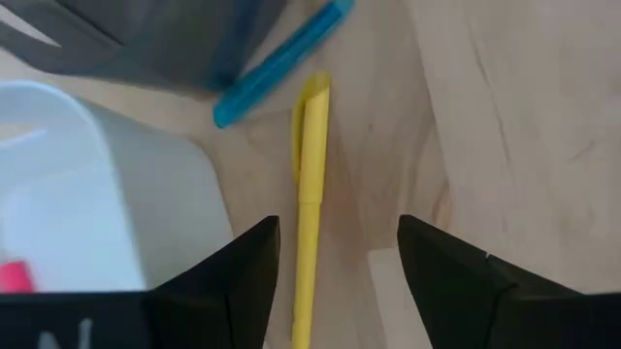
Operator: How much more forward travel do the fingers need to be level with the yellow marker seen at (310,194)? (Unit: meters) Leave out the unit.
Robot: 0.042
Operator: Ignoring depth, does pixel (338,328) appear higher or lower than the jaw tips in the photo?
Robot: lower
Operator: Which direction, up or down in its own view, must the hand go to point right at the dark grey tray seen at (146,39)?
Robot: up
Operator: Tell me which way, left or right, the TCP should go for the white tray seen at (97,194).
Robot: left
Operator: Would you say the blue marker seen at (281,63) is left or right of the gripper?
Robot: left
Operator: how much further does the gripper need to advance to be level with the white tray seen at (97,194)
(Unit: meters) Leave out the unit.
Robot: 0.058
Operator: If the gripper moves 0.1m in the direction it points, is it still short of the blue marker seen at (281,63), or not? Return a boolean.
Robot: false
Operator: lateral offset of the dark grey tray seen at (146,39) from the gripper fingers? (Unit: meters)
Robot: left: 0.057
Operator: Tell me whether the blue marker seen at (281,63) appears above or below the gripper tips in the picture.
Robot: above
